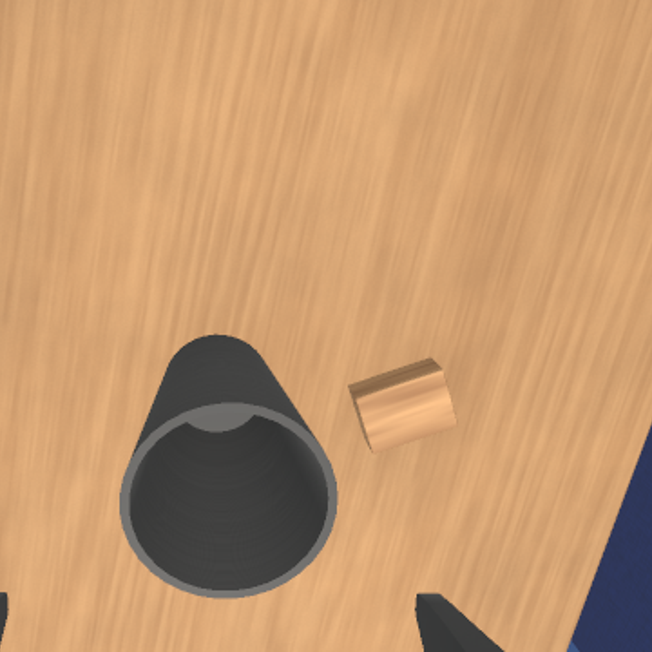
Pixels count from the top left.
> What is the remaining forward travel for the fingers to reach the cup?
Estimated 13.8 centimeters.
> In this wrist-cam shot, should you move up or down to point straight at point 182,258?
Up, as the camera sees it.
> If the hand keeps moving straight where it points, how far until the fingertips are level with the block?
I'd say 16.5 centimeters.
> How distant is point 142,13 from the gripper fingertips?
Something like 22.5 centimeters.
> Relative to the hand, does the block fall on the left or right?
My answer: right.
